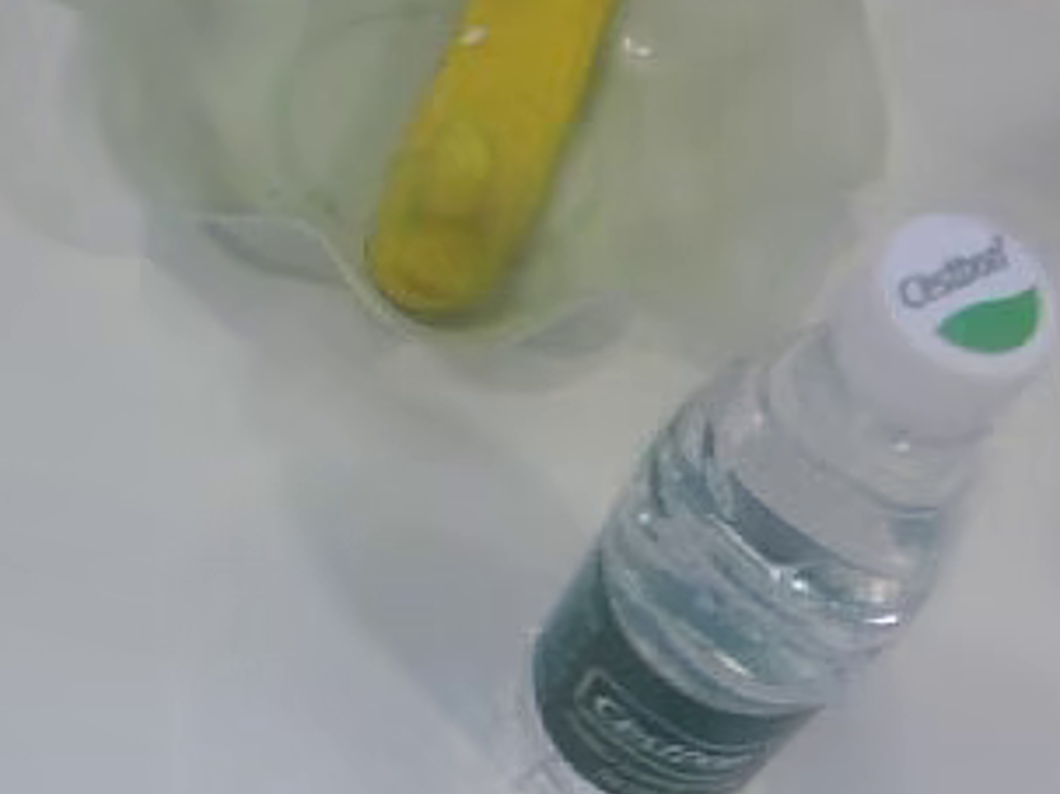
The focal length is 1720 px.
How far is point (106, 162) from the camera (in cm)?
44.2
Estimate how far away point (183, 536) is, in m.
0.398
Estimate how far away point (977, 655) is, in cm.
44.2
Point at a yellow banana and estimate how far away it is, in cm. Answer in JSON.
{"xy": [474, 169], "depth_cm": 35.8}
